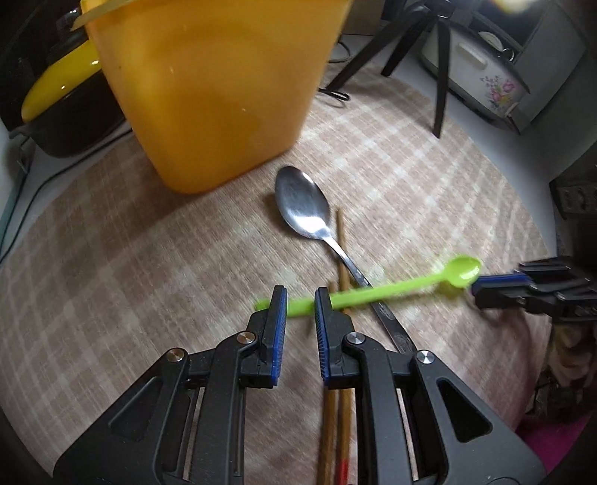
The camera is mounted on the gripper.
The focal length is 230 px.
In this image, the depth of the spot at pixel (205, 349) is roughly 0.11 metres.
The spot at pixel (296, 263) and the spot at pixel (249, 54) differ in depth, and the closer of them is the spot at pixel (249, 54).
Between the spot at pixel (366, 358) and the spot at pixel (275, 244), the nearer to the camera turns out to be the spot at pixel (366, 358).
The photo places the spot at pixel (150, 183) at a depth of 0.14 metres.
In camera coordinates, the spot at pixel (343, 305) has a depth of 0.13 metres.
